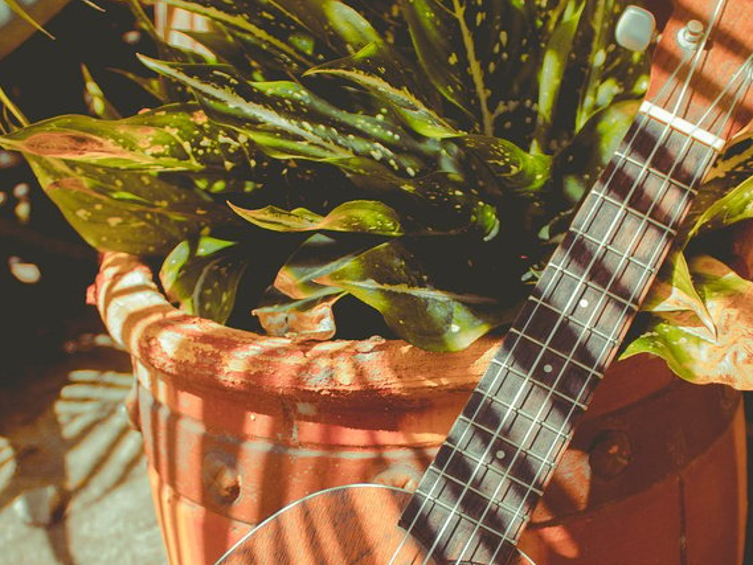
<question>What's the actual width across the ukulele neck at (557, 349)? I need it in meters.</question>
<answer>Approximately 0.039 meters.</answer>
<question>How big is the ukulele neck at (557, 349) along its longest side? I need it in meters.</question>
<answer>Approximately 0.194 meters.</answer>
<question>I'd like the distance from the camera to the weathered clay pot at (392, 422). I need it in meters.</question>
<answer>Approximately 0.707 meters.</answer>
